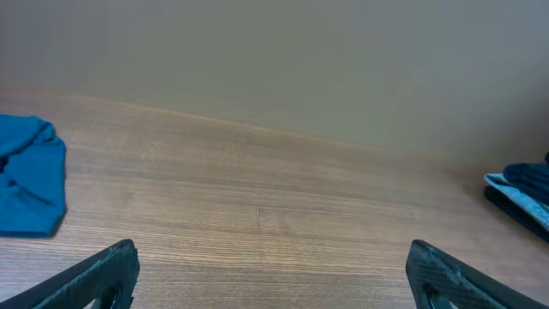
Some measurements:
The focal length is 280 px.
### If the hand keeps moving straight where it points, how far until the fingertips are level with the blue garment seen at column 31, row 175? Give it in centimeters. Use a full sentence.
The fingertips would draw level with the blue garment seen at column 31, row 175 after a forward move of 20.4cm.

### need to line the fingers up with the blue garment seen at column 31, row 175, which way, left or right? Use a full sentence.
To bring the tool in line with the blue garment seen at column 31, row 175, nudge it left.

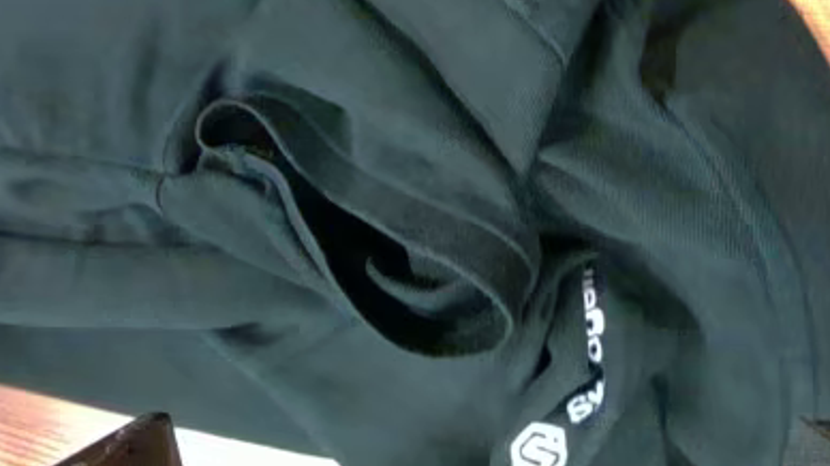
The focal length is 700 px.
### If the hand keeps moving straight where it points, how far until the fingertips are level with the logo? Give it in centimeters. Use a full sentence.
The fingertips would draw level with the logo after a forward move of 7.2cm.

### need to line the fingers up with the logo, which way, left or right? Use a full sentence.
To bring the tool in line with the logo, nudge it right.

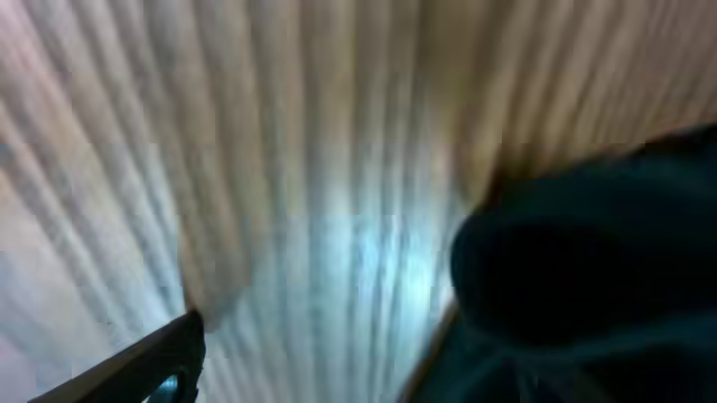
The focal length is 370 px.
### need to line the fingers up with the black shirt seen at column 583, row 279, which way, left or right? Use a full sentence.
To bring the tool in line with the black shirt seen at column 583, row 279, nudge it right.

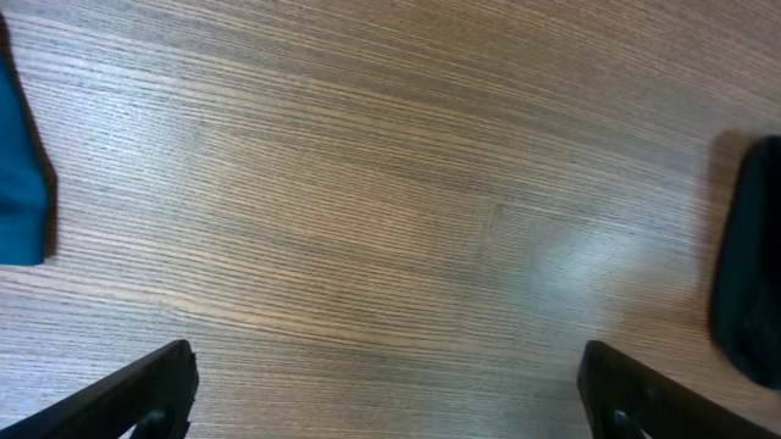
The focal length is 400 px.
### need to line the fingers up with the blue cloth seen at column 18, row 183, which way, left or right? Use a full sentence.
To bring the tool in line with the blue cloth seen at column 18, row 183, nudge it left.

